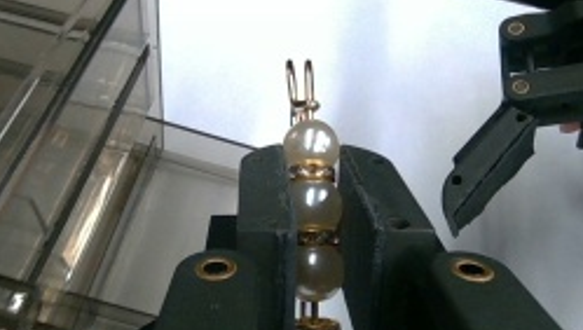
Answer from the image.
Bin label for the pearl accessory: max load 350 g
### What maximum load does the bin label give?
The bin label gives a maximum load of 350 g.

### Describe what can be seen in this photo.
A dark gripper holds a gold-coloured piece with three pearl-like beads in a row. A clear plastic container stands on the left, and part of another dark gripper or robot arm shows at the upper right. The background is a plain whitish surface.

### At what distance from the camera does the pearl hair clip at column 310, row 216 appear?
3.8 inches

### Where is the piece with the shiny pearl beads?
Between the dark gripper jaws

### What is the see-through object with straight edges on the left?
A clear plastic container

